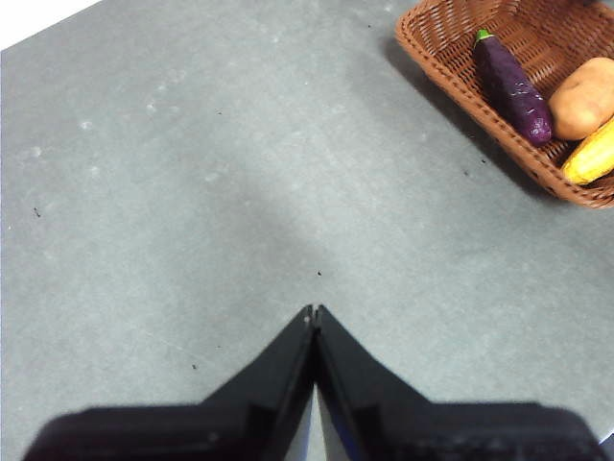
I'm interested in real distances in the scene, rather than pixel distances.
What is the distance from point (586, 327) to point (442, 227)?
155 mm

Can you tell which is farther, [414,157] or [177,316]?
[414,157]

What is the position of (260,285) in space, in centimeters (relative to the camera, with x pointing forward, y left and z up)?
(44.1, 5.5, -5.5)

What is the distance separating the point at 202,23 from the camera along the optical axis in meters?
0.61

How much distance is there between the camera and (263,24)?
0.59m

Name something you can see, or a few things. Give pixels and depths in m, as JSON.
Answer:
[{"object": "orange-brown potato", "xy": [587, 96], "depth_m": 0.430}, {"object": "purple eggplant", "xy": [510, 86], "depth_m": 0.461}, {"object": "basket", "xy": [451, 58], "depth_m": 0.529}, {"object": "yellow corn cob", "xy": [592, 157], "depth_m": 0.415}]

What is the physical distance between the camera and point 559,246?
0.43m

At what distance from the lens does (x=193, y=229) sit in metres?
0.47

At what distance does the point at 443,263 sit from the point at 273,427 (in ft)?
1.26

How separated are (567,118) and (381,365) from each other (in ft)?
1.45

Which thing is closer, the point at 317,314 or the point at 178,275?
the point at 317,314

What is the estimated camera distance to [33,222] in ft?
1.62

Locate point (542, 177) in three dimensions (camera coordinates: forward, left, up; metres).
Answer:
(0.416, -0.217, 0.052)

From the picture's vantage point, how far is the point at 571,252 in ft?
1.40

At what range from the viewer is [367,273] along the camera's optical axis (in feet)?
1.43

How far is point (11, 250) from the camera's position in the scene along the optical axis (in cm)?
48.2

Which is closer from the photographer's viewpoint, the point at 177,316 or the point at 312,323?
the point at 312,323

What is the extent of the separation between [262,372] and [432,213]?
39.1 cm
